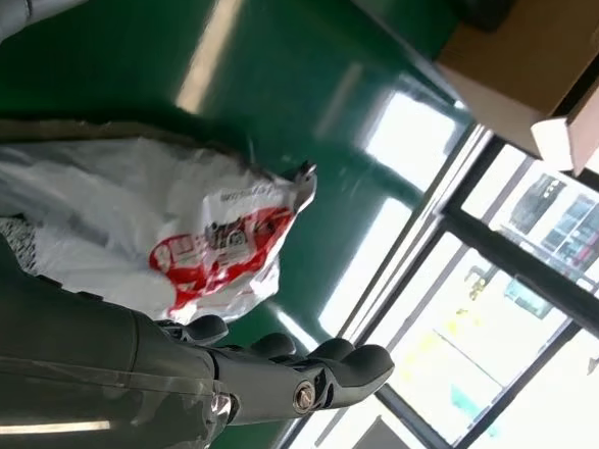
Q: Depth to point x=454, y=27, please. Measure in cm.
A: 40.2 cm
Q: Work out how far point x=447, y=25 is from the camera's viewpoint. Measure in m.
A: 0.396 m
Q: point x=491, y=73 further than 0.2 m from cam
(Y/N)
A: Y
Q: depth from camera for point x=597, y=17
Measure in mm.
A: 344 mm
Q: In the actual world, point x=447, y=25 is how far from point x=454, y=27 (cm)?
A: 1.0 cm
